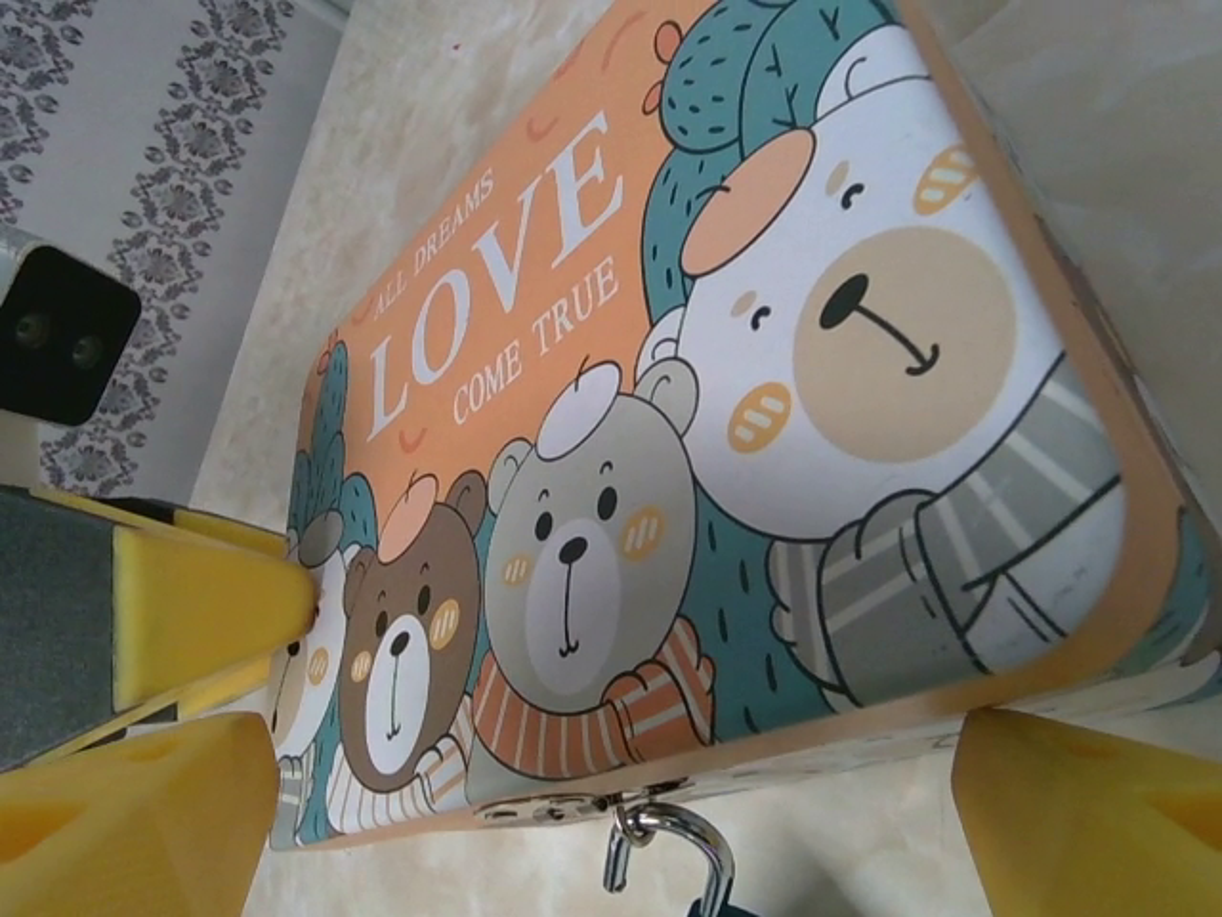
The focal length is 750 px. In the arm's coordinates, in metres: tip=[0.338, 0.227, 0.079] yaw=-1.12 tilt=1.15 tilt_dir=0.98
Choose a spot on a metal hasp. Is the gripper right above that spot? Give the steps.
Metal hasp: at (652, 820)
Going straight down, the gripper lands at: (616, 750)
Error right in the image ≈ -0.020 m (measured parallel to the ground, though from here the point appears right of the landing spot)
Error up in the image ≈ -0.008 m
Image right, in the arm's axes = (cos(yaw), sin(yaw)) = (cos(-1.12), sin(-1.12)) = (0.436, -0.900)
Image up, in the arm's axes = (-sin(yaw), cos(yaw)) = (0.900, 0.436)
Move = error right × image right + error up × image up = -0.020 × (0.436, -0.900) + (-0.008) × (0.900, 0.436) = (-0.016, 0.015) m
Goal = tip + move = (0.338, 0.227) + (-0.016, 0.015) = (0.322, 0.242) m
Distance to move = √((-0.016)² + 0.015²) = 0.022 m
Lined up (within 0.02 m)? 0.022 ≥ 0.02, so no
